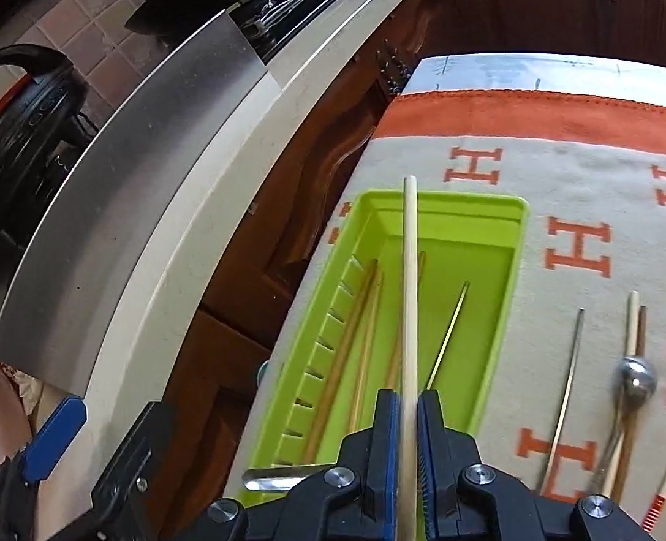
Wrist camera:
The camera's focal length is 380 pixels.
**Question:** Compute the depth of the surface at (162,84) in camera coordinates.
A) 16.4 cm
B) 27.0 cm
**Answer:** B

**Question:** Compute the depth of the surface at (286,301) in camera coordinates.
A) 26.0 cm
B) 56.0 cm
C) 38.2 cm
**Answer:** C

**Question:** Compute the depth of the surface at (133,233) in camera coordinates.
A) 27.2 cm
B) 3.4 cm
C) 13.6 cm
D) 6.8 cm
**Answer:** A

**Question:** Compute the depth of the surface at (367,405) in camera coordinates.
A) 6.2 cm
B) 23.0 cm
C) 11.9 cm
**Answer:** B

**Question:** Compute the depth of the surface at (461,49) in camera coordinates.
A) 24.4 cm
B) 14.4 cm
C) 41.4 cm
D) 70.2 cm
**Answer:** D

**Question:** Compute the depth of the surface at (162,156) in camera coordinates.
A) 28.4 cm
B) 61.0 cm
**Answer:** A

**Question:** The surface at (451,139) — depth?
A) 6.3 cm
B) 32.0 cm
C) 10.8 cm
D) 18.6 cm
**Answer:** B

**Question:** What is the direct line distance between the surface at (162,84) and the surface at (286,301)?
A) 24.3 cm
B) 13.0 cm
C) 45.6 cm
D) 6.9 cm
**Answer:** A

